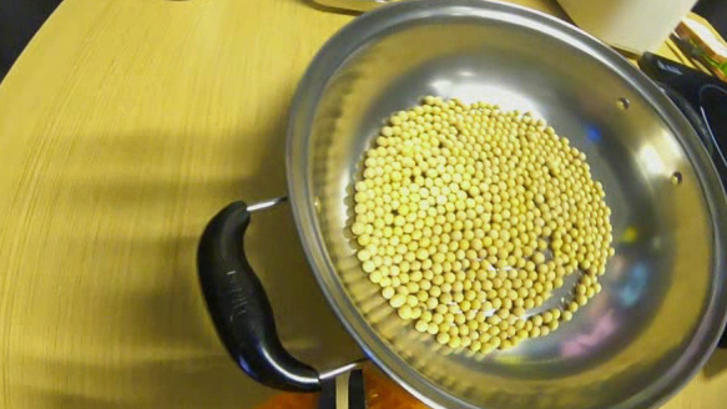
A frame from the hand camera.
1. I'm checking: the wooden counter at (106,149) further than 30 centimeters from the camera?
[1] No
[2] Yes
[1] No
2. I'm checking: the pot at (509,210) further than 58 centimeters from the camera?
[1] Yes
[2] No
[2] No
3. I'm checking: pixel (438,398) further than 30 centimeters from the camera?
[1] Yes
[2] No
[2] No
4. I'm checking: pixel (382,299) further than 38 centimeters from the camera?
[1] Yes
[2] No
[2] No
